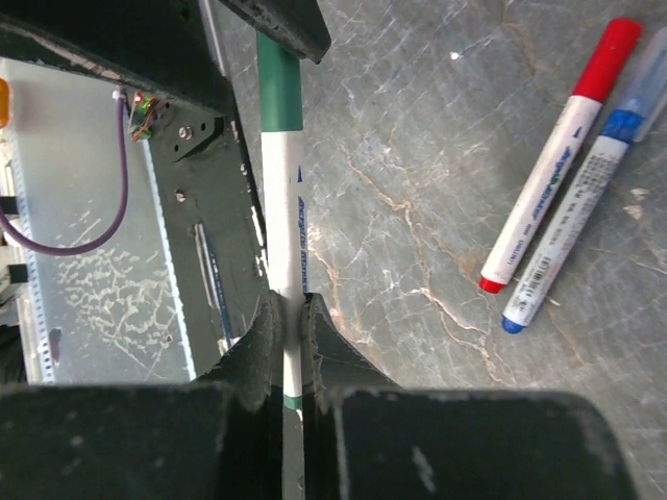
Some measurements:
### Of pixel (241, 409) and pixel (258, 211), which is a longer way from the camera?
Pixel (258, 211) is further.

### depth from camera for pixel (247, 116)
(in m)
About 0.330 m from the camera.

### How far is pixel (337, 28) from where the picture was taken in m?
The depth is 0.277 m.

### How far away from the viewer does pixel (4, 274) sit in m?
0.639 m.

### Between pixel (337, 28) and pixel (241, 409), how far is it in m?
Just about 0.279 m.

